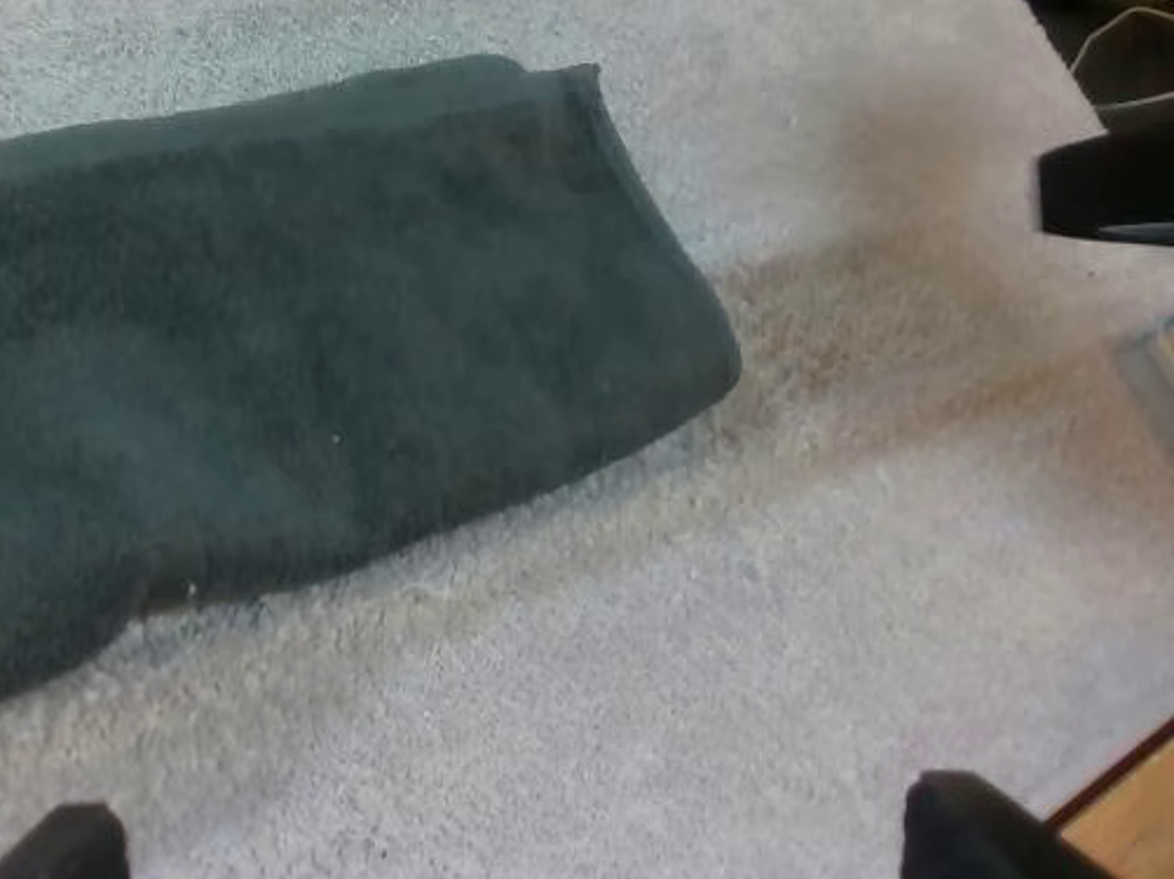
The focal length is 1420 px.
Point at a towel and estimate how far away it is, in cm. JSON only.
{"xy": [31, 392], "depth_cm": 34.7}
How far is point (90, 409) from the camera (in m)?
0.353
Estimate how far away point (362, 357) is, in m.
0.394
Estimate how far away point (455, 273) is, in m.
0.420
